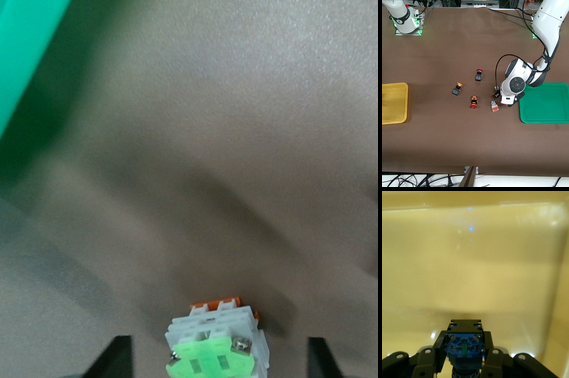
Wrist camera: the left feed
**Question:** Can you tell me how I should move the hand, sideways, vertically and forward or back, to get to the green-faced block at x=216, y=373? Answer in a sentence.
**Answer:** To land the fingertips on the green-faced block at x=216, y=373, translate the gripper 0.0 in to the left, 0.1 in down and 0.6 in back.

